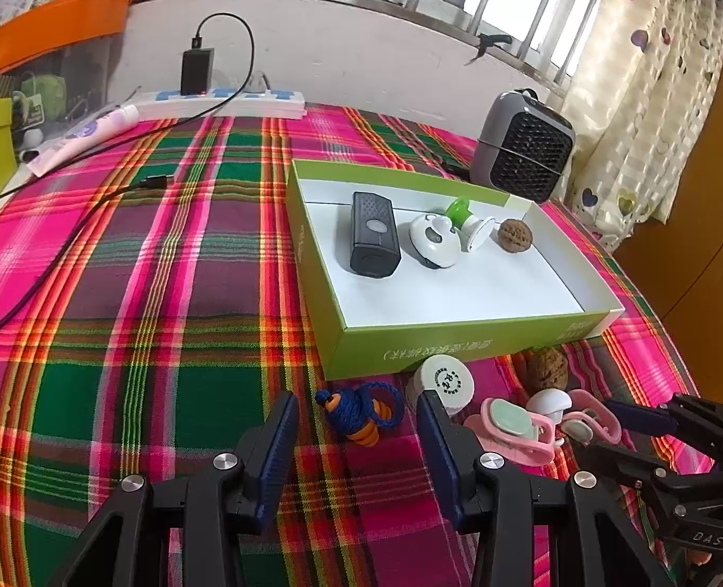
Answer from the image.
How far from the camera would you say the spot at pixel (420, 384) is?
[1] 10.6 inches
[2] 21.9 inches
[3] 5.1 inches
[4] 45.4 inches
3

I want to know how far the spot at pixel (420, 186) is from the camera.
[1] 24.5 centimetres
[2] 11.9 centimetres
1

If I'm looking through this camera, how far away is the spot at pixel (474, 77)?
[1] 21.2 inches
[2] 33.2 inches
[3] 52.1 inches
1

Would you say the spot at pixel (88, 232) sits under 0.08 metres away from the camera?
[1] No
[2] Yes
1

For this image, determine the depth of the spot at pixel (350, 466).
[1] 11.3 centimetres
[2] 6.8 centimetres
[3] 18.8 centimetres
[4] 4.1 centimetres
1

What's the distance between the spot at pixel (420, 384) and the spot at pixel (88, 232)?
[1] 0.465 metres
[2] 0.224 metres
2

